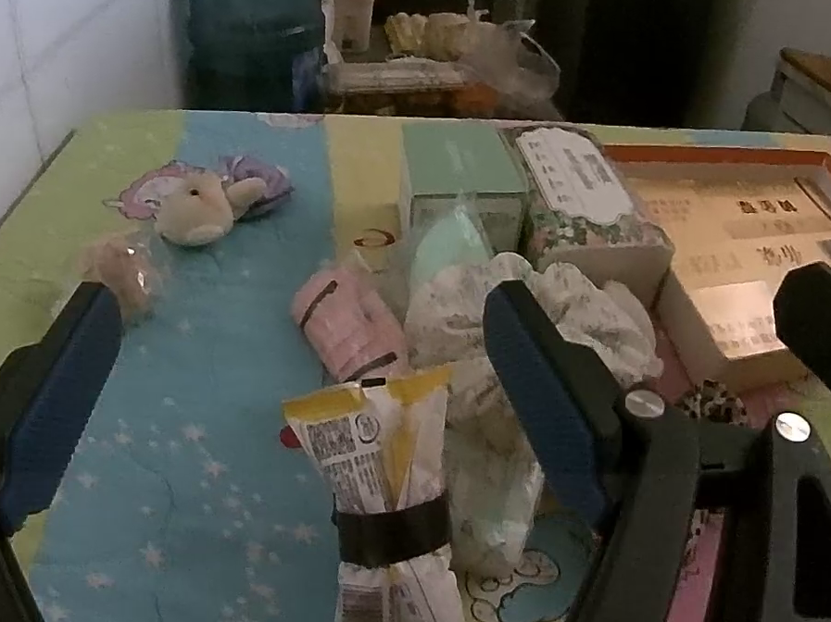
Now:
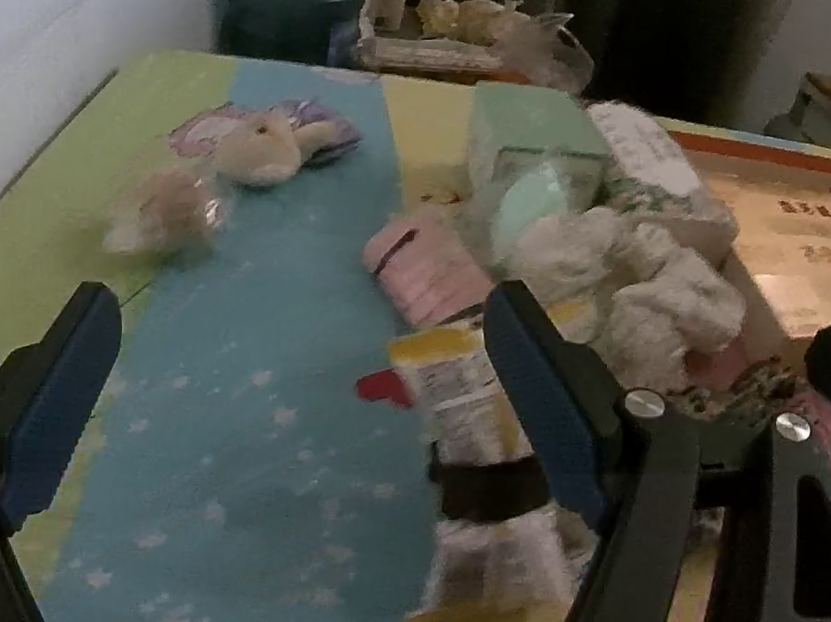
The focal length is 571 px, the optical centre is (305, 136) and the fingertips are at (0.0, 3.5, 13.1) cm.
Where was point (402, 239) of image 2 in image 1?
[323, 291]
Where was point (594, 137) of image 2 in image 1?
[517, 172]
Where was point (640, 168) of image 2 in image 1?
[566, 199]
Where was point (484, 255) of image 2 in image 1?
[402, 302]
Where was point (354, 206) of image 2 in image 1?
[287, 258]
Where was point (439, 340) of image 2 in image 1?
[328, 400]
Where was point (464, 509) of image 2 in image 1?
[357, 554]
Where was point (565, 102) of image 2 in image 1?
[493, 135]
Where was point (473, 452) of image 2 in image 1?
[359, 503]
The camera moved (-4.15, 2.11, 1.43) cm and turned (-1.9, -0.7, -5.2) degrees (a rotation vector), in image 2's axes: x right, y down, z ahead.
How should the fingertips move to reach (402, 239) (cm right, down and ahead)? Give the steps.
Match in image 1: (323, 291)
Lens distortion: small
Corrected for the turn = (323, 291) rotated by (1.9, 0.7, 5.2) degrees = (317, 272)
Shift in x = 317 - 402 = -85 px
Pixels from centre = 317 - 305 = 12 px
Depth = (focal length · move right - pixels from centre · move ahead) / shift = (571 · (-4.15) - 12 · 1.43) / (-85) = (-2369.65 - 17.16) / (-85) = -2386.81 / (-85) = 28.1 cm
Right of the camera ≈ 4.9 cm
Down from the camera ≈ 5.2 cm
Offset = (right, down, depth) - fingertips = (4.9, 5.2, 28.1) - (0.0, 3.5, 13.1) = (4.9, 1.7, 15.0) cm
If I closed now, would that point be between the fingertips? no
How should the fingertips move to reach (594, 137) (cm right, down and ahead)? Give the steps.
Match in image 1: (517, 172)
Lens distortion: too large to triangulate
Depth ≈ 29.1 cm
Right of the camera ≈ 16.2 cm
Down from the camera ≈ 0.1 cm
Offset = (right, down, depth) - fingertips = (16.2, 0.1, 29.1) - (0.0, 3.5, 13.1) = (16.2, -3.4, 16.0) cm
If I closed now, would that point be between the fingertips? no
